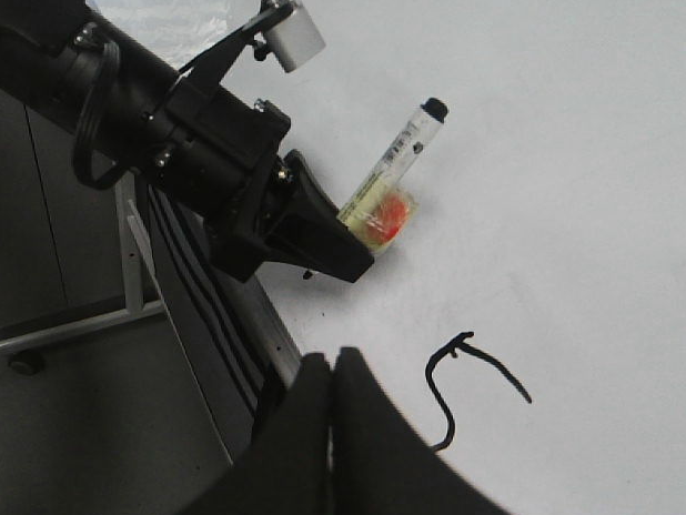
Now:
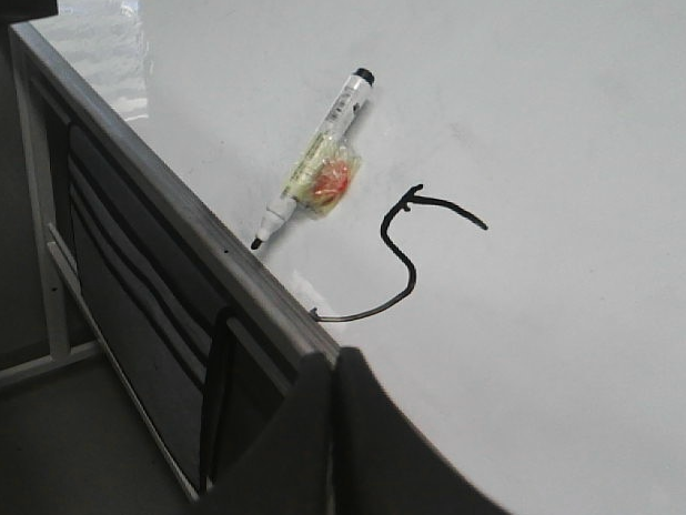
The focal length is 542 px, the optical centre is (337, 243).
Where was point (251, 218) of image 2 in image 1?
[305, 317]
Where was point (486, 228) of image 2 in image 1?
[530, 401]
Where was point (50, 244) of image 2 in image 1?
[129, 218]
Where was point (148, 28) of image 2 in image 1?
hidden
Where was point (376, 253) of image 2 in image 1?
[419, 394]
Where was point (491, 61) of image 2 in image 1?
[561, 209]
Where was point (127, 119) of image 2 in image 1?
hidden
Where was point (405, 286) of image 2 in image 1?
[442, 439]
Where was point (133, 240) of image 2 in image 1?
[201, 263]
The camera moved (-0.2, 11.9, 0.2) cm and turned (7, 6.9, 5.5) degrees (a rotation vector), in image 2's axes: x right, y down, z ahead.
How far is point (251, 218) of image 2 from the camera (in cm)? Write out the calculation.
Same point in image 1: (305, 317)
Lens distortion: small
Corrected for the turn = (305, 317) rotated by (-7, -6.9, -5.5) degrees = (248, 394)
Parallax in y = 394 - 218 = 176 px
Pixels from centre = 394 - 243 = 151 px
Depth = (focal length * move down - pixels from centre * move ahead) / parallax = (542 * 11.9 - 151 * 0.2) / 176 = (6449.8 - 30.2) / 176 = 6419.6 / 176 = 36.5 cm
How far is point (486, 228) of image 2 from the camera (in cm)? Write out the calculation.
Same point in image 1: (530, 401)
Lens distortion: small
Corrected for the turn = (530, 401) rotated by (-7, -6.9, -5.5) degrees = (483, 452)
Parallax in y = 452 - 228 = 224 px
Pixels from centre = 452 - 243 = 209 px
Depth = (focal length * move down - pixels from centre * move ahead) / parallax = (542 * 11.9 - 209 * 0.2) / 224 = (6449.8 - 41.8) / 224 = 6408 / 224 = 28.6 cm
